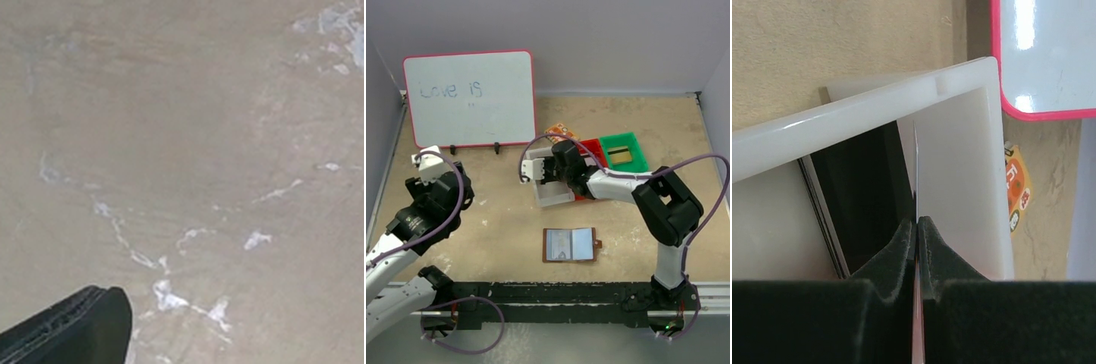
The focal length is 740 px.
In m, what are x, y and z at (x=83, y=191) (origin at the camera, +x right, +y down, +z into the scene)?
(-0.045, 0.004, 0.379)

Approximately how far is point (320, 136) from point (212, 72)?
0.215ft

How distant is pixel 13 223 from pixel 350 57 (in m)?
0.185

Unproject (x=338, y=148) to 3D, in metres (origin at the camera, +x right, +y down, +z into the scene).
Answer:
(0.078, -0.017, 0.361)

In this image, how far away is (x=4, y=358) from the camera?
0.109 m

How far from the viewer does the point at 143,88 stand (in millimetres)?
389

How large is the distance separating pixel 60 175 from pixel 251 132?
0.312 ft

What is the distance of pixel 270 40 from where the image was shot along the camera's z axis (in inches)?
15.11

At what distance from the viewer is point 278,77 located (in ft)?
1.237

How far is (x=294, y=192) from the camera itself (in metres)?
0.358

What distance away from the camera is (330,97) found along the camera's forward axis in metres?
0.369

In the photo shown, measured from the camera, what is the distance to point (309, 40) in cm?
38.0

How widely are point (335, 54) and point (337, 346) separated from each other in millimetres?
148

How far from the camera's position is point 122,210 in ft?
1.222

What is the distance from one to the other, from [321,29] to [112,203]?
138 mm

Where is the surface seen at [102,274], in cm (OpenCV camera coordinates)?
(-3.5, 4.3, 36.5)

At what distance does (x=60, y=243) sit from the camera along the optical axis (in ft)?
1.224
